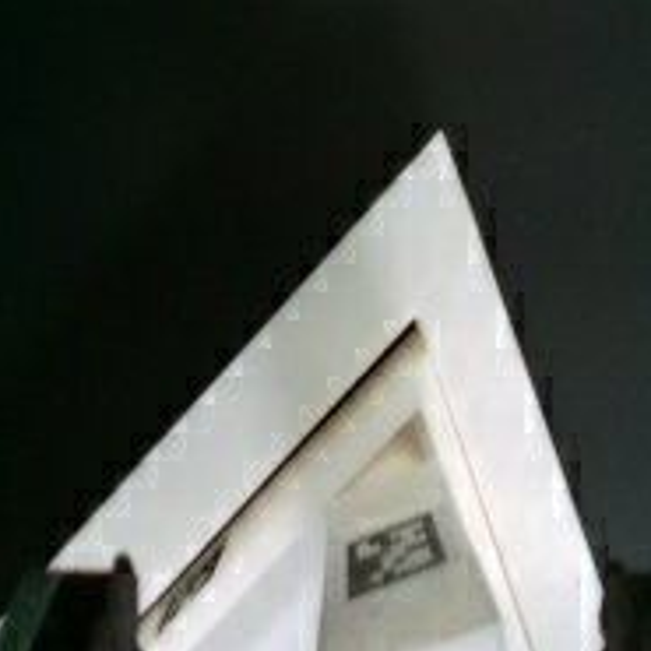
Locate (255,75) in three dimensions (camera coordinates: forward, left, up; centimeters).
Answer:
(17.5, 2.2, 4.4)

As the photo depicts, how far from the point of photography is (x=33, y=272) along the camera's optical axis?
181mm

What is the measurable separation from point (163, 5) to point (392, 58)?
0.072 metres

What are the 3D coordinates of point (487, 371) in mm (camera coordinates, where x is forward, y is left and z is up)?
(150, -44, -7)

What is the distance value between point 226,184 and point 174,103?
0.072 feet

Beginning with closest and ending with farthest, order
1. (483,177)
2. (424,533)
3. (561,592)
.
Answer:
(424,533), (561,592), (483,177)

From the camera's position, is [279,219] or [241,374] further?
[279,219]

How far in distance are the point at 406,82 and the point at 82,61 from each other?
0.335 feet

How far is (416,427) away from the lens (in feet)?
0.501

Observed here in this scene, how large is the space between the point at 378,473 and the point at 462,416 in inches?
0.97

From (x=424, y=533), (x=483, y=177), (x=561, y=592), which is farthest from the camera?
(x=483, y=177)

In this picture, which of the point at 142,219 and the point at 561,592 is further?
the point at 142,219

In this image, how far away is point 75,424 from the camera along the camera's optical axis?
0.598ft

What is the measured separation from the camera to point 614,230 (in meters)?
0.171

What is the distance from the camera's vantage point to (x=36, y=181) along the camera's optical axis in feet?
0.589

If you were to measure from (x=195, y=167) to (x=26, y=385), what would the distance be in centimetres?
6.8

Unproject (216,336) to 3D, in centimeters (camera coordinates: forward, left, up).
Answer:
(17.9, 3.5, -0.2)

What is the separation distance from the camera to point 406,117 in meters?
0.173

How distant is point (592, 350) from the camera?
0.174 meters

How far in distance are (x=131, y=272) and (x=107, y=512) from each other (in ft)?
0.145

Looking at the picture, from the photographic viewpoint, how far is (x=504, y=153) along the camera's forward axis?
17.2 centimetres

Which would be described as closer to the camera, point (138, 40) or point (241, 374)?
point (241, 374)

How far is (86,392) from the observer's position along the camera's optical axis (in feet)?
0.595
